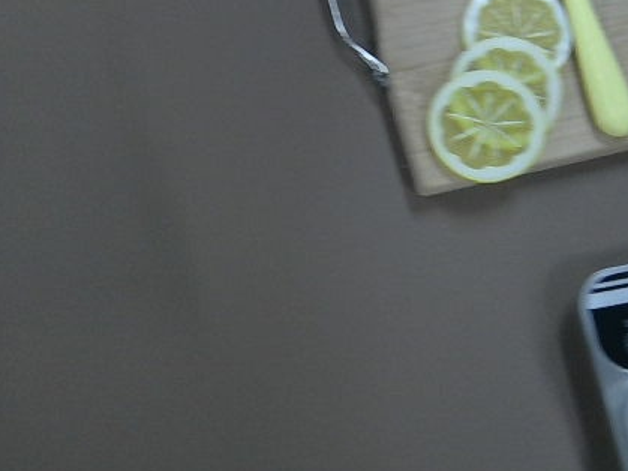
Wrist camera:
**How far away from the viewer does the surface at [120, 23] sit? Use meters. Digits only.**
0.392

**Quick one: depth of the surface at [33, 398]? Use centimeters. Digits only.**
35.8

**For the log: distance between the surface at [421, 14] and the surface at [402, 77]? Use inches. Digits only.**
1.4

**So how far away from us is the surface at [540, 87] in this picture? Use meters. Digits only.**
0.355

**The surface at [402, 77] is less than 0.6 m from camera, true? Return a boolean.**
True

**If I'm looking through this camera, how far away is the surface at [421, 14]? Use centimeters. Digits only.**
37.1

